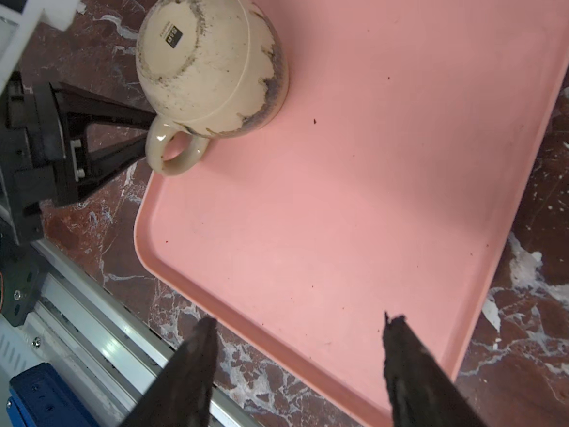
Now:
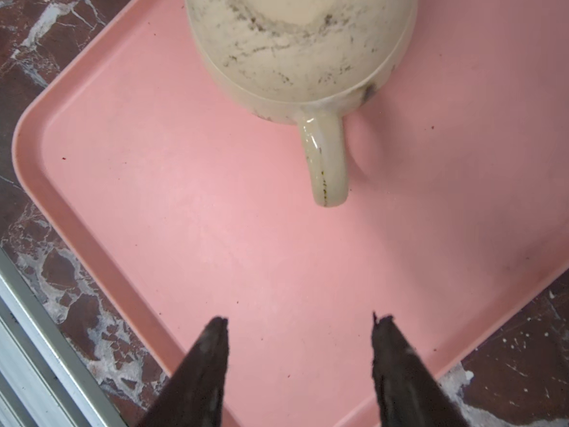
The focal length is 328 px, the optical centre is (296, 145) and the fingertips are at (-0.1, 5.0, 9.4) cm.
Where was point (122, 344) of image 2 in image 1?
[247, 365]
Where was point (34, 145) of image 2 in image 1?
[147, 241]
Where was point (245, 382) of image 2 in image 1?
[350, 353]
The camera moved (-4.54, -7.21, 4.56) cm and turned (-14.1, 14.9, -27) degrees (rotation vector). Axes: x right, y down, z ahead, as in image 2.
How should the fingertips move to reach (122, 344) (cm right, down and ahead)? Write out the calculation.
In image 1: (247, 365)
Lens distortion: small
Without the rotation = (247, 365) rotated by (14.1, -14.9, 27) degrees = (89, 218)
Shift in y = 218 − 344 = -126 px
Pixels from centre = 218 − 145 = 73 px
Depth = (focal length × move down − pixels from centre × move ahead) / shift = (328 × (-7.21) − 73 × 4.56) / (-126) = (-2364.88 − 332.88) / (-126) = -2697.76 / (-126) = 21.4 cm
Right of the camera ≈ -11.4 cm
Down from the camera ≈ 12.2 cm
From the fingertips = (right, down, depth) − fingertips = (-11.4, 12.2, 21.4) − (-0.1, 5.0, 9.4) = (-11.3, 7.2, 12.0) cm
Is that point where the fingertips would close? no
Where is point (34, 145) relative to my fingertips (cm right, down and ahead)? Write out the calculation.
In image 1: (147, 241)
Lens distortion: small, but non-square pixels can throw off triangulation
Depth ≈ 20.9 cm
Right of the camera = (x − centre x) × depth / focal length = (34 − 296) × 20.9 / 328 = -16.7 cm
Down from the camera = (y − centre y) × depth / focal length = (145 − 145) × 20.9 / 328 = 0.0 cm
From the fingertips = (right, down, depth) − fingertips = (-16.7, 0.0, 20.9) − (-0.1, 5.0, 9.4) = (-16.6, -5.0, 11.5) cm
Is that point where the fingertips would close? no
